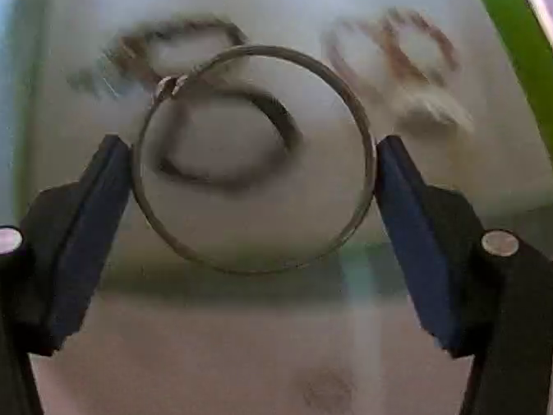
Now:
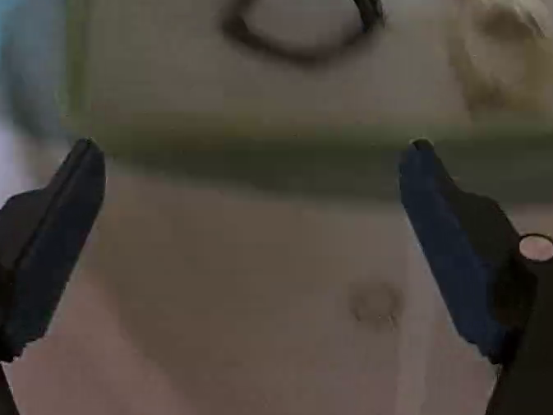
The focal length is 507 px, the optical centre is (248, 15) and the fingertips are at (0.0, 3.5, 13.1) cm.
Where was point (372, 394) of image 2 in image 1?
out of view
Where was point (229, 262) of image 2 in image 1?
[185, 366]
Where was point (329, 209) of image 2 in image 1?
[269, 312]
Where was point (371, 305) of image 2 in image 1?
[322, 391]
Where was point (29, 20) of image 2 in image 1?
out of view
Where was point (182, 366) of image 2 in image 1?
out of view
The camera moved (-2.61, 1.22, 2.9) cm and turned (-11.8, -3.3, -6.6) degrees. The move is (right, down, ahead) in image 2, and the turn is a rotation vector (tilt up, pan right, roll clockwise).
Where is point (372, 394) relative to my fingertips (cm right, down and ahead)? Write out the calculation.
In image 1: out of view, so can't triangulate
Depth ~ 17.0 cm
Right of the camera ~ 5.4 cm
Down from the camera ~ 16.5 cm
Offset = (right, down, depth) - fingertips = (5.4, 16.5, 17.0) - (0.0, 3.5, 13.1) = (5.4, 13.0, 3.9) cm
Would closing now pinch that exact spot? no
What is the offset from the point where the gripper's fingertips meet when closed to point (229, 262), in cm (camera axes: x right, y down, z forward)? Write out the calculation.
In image 1: (185, 366)
Lens distortion: too large to triangulate
Depth ~ 18.7 cm
Right of the camera ~ -0.8 cm
Down from the camera ~ 10.0 cm
Offset = (right, down, depth) - fingertips = (-0.8, 10.0, 18.7) - (0.0, 3.5, 13.1) = (-0.8, 6.5, 5.6) cm
Would closing now pinch that exact spot? no
